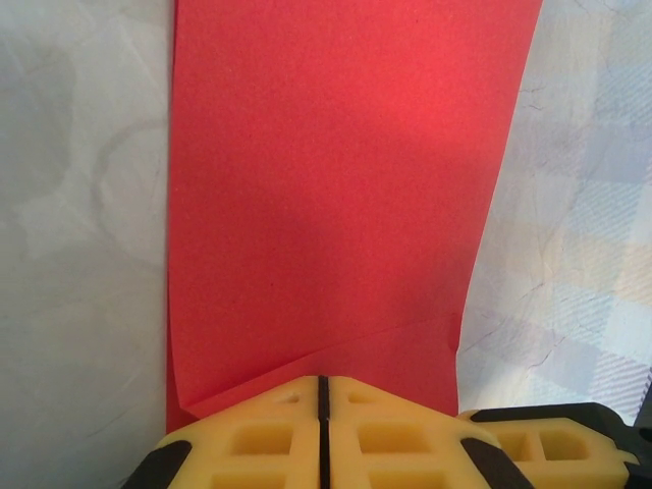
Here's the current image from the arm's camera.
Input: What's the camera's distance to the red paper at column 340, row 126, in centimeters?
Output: around 8.1 cm
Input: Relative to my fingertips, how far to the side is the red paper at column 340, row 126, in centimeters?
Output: right: 0.3 cm
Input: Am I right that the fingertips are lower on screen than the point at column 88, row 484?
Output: no
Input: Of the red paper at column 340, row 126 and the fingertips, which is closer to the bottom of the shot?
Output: the fingertips
